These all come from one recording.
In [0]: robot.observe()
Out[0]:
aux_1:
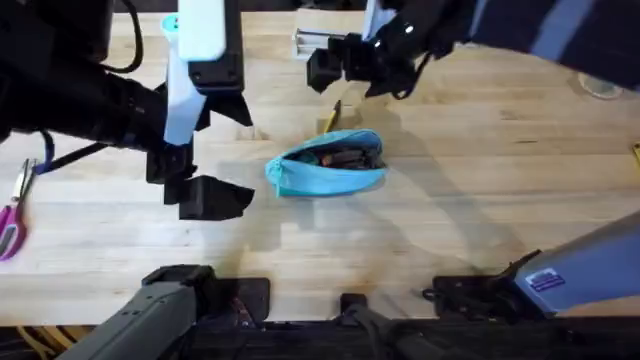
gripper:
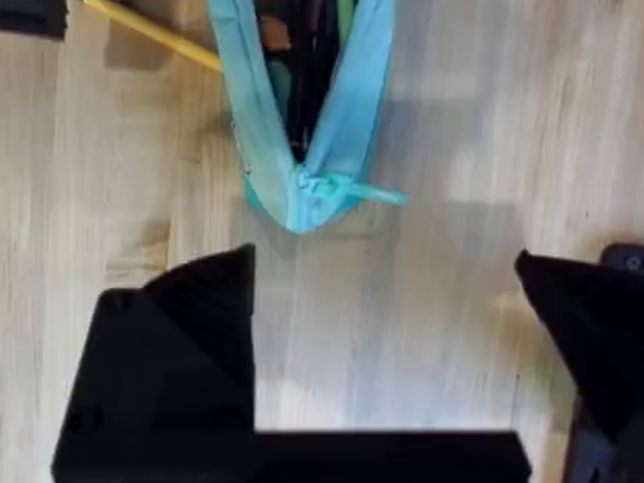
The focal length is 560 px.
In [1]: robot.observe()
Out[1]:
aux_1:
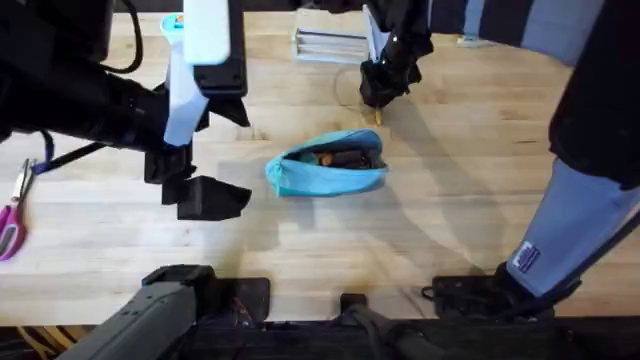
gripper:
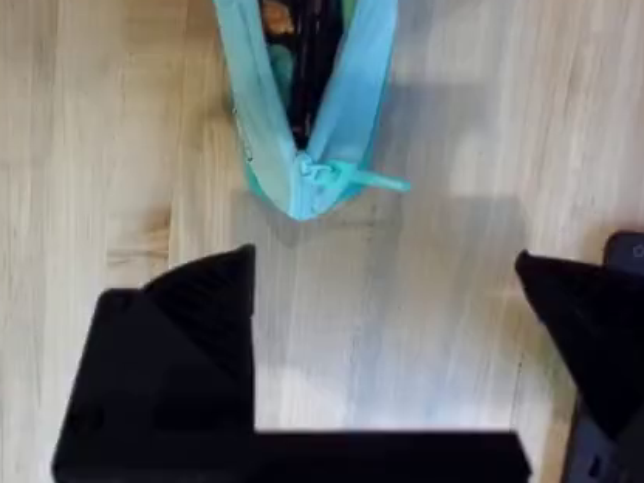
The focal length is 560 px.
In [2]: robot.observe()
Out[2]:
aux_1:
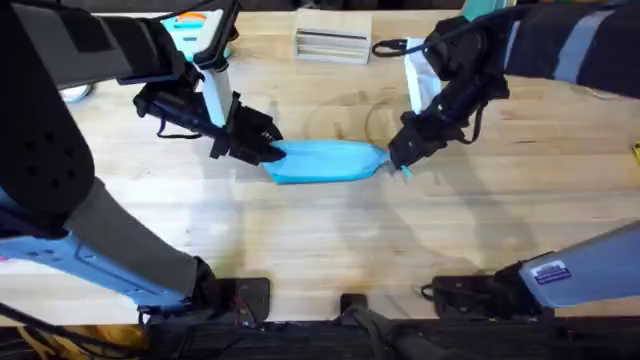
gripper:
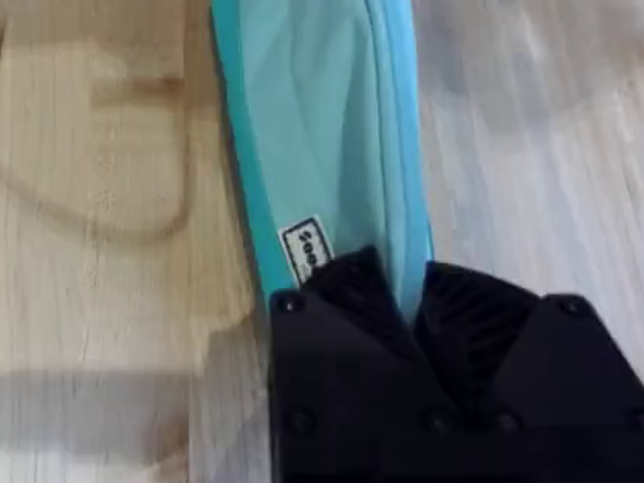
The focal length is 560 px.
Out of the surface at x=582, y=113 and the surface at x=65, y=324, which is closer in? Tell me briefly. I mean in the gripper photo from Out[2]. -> It looks like the surface at x=65, y=324 is nearer.
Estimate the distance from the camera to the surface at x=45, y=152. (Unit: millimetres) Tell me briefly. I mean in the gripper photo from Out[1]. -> Maybe 386mm.
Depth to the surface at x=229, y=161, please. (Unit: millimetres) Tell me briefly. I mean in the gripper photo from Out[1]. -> 386mm or so.
